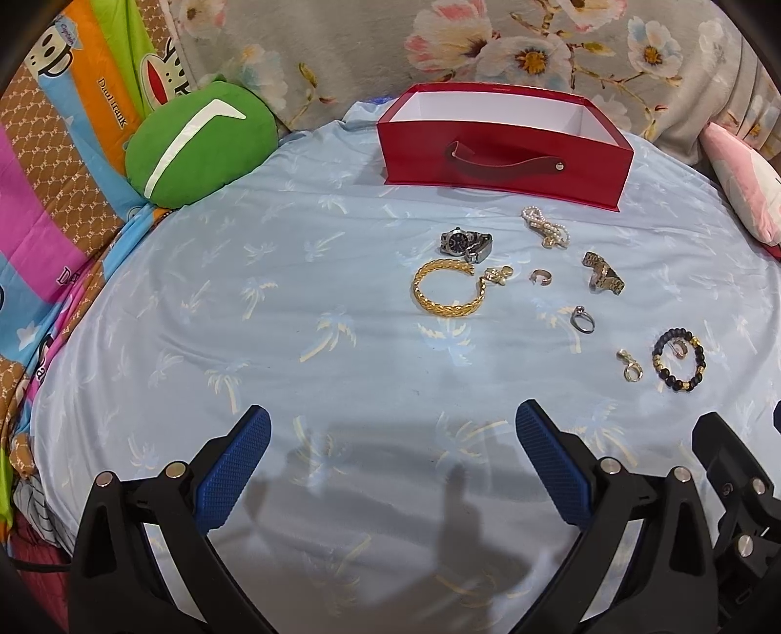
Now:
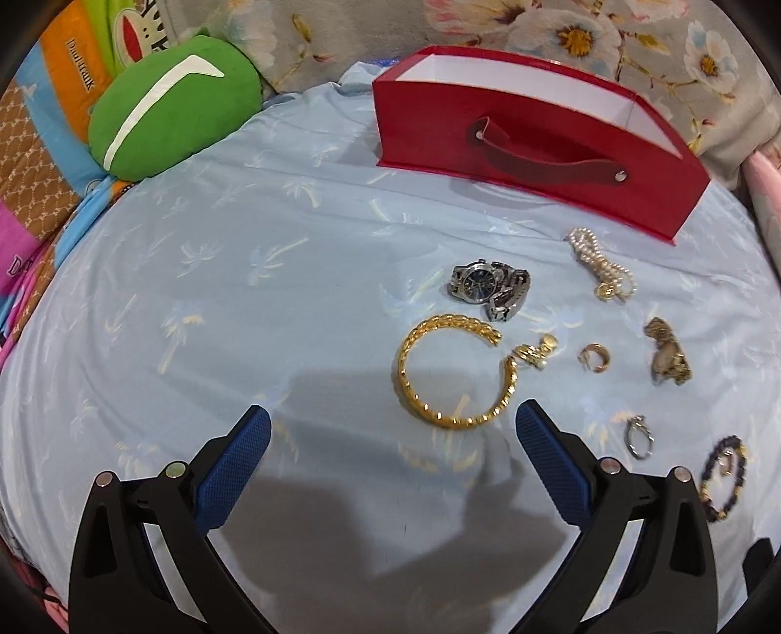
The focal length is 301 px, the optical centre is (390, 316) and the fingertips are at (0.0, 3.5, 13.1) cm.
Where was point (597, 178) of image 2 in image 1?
[543, 171]
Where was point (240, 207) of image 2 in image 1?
[284, 219]
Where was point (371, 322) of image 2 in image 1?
[393, 271]
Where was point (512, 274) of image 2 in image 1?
[479, 236]
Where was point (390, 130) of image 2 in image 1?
[391, 158]
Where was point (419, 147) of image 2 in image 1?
[413, 168]
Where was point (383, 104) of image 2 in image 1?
[386, 139]
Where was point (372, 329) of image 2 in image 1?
[394, 274]
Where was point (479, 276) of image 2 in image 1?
[457, 237]
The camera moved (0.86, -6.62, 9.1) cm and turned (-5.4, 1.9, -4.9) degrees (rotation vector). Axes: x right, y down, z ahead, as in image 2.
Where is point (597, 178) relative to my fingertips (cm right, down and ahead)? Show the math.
In image 1: (543, 171)
Lens distortion: too large to triangulate
Estimated depth ≈ 19.0 cm
Right of the camera ≈ 17.5 cm
Down from the camera ≈ -11.7 cm
From the fingertips = (right, down, depth) − fingertips = (17.5, -11.7, 19.0) − (0.0, 3.5, 13.1) = (17.5, -15.2, 5.9) cm
Would closing now pinch that exact spot? no
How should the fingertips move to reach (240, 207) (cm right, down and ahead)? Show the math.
In image 1: (284, 219)
Lens distortion: too large to triangulate
Estimated depth ≈ 24.4 cm
Right of the camera ≈ -14.0 cm
Down from the camera ≈ -10.3 cm
From the fingertips = (right, down, depth) − fingertips = (-14.0, -10.3, 24.4) − (0.0, 3.5, 13.1) = (-14.0, -13.8, 11.3) cm
Would closing now pinch that exact spot? no
